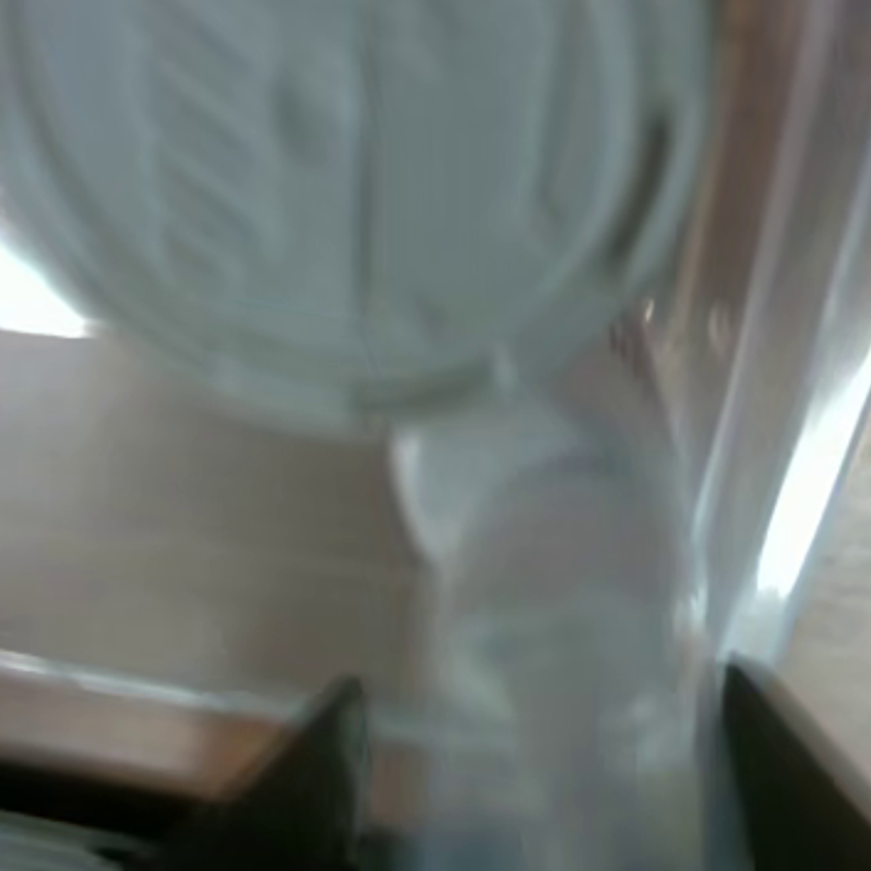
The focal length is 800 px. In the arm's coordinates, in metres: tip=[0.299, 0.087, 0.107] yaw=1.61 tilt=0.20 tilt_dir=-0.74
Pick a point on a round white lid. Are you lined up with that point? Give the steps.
Round white lid: at (324, 181)
Spot straight below the gripper: (583, 305)
Gap right in the image ≈ -0.061 m
Gap up in the image ≈ 0.028 m
Image right, in the arm's axes = (cos(yaw), sin(yaw)) = (cos(1.61), sin(1.61)) = (-0.039, 0.999)
Image up, in the arm's axes = (-sin(yaw), cos(yaw)) = (-0.999, -0.039)
Move = gap right × image right + gap up × image up = -0.061 × (-0.039, 0.999) + 0.028 × (-0.999, -0.039) = (-0.026, -0.062) m
New position = tip + move = (0.299, 0.087) + (-0.026, -0.062) = (0.273, 0.025) m
Length of the move = √((-0.026)² + (-0.062)²) = 0.067 m
Lined up (within 0.02 m)? 0.067 ≥ 0.02, so no
